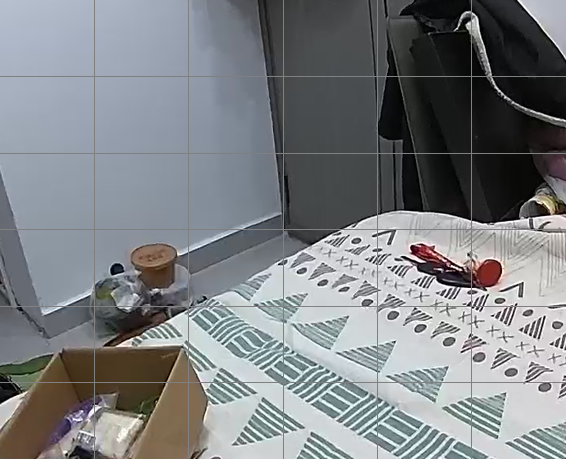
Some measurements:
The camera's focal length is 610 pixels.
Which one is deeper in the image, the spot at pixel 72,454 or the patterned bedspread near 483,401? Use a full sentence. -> Checking the patterned bedspread near 483,401 against the spot at pixel 72,454, the farther from the camera turns out to be the patterned bedspread near 483,401.
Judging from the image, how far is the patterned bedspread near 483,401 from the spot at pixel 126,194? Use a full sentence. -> The Euclidean distance from the patterned bedspread near 483,401 to the spot at pixel 126,194 measures 134.4 cm.
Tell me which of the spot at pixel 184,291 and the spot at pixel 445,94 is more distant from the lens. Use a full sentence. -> When the spot at pixel 184,291 and the spot at pixel 445,94 are compared by camera distance, the farther is the spot at pixel 184,291.
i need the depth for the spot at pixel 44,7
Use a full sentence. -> Along the camera's viewing axis, the spot at pixel 44,7 is 143.1 cm out.
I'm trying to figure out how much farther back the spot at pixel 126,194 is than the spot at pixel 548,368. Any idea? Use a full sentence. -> The spot at pixel 126,194 sits deeper in the scene than the spot at pixel 548,368, by 110.0 cm.
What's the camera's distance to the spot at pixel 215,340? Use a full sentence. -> Seen from the camera, the spot at pixel 215,340 lies at a depth of 77.5 cm.
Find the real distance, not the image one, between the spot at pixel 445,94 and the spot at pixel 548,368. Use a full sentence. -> The actual distance between the spot at pixel 445,94 and the spot at pixel 548,368 is close to 49.9 cm.
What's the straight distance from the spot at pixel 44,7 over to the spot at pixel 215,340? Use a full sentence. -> The direct distance between the spot at pixel 44,7 and the spot at pixel 215,340 works out to 110.9 cm.
